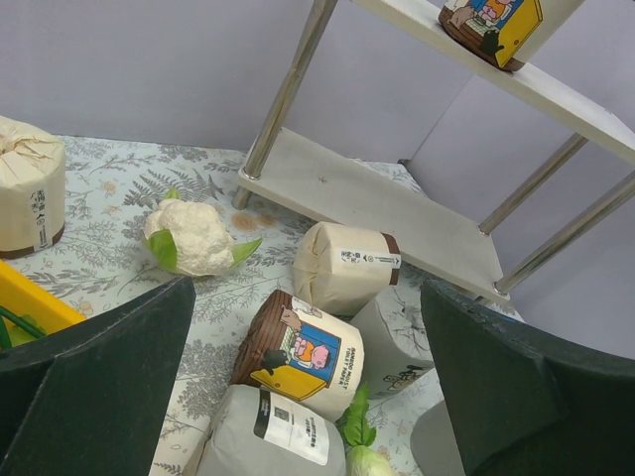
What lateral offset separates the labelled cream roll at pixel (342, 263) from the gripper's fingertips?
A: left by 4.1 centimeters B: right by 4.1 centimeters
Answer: B: right by 4.1 centimeters
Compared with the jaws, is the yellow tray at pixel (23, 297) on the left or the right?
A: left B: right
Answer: A: left
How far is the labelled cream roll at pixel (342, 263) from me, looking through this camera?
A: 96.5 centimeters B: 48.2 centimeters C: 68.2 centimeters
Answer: B: 48.2 centimeters
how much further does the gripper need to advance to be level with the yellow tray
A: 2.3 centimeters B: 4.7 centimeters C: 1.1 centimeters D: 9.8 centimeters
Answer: D: 9.8 centimeters
